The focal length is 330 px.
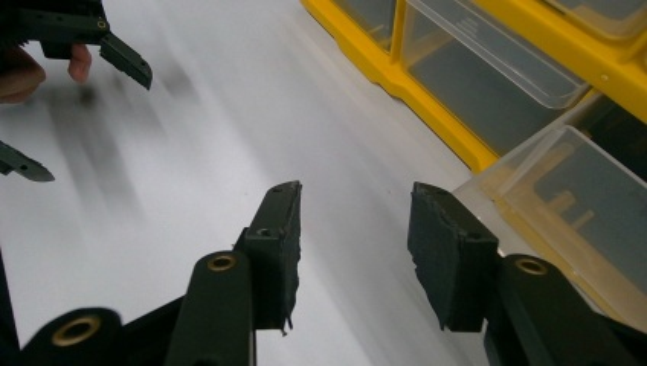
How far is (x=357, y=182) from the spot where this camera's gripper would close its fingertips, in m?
0.131

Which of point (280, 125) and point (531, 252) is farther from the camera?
point (280, 125)

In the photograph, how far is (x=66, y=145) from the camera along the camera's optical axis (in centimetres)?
27.8

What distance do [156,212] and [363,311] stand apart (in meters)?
0.165

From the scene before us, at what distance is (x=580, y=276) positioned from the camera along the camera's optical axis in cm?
18.7

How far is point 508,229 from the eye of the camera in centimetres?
21.8

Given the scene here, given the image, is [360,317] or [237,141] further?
[237,141]

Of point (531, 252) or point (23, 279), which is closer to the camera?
point (531, 252)

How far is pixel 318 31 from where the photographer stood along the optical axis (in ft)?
1.021

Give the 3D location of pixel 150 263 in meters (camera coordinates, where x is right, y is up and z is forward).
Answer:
(-0.120, -0.056, 0.229)

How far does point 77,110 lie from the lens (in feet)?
0.962

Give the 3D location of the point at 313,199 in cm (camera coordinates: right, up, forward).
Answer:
(-0.7, -1.2, 24.0)

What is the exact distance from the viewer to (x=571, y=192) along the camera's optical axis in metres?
0.154

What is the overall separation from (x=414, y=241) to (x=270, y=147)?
18.4 centimetres

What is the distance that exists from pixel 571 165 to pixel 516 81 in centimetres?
4.5

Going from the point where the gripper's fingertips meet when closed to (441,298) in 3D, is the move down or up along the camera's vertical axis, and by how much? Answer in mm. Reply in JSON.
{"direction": "down", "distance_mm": 21}

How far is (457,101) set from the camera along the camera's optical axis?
0.715 feet

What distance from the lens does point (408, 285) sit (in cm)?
20.9

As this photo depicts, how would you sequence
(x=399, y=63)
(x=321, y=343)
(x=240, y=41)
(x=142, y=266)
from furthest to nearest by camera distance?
1. (x=240, y=41)
2. (x=399, y=63)
3. (x=142, y=266)
4. (x=321, y=343)

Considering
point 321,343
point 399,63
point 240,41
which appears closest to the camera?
point 321,343

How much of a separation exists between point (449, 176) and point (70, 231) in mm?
281

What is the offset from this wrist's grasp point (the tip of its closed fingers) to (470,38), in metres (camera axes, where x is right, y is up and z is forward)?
(0.065, 0.078, 0.052)

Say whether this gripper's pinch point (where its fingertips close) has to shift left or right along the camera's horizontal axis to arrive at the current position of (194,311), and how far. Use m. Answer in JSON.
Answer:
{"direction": "left", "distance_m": 0.030}

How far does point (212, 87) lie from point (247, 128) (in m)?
0.059

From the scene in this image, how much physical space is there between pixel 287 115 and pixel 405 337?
0.604 ft

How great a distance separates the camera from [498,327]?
2.67 inches

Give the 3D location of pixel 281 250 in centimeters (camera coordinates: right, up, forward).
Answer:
(-0.9, -1.5, 7.1)
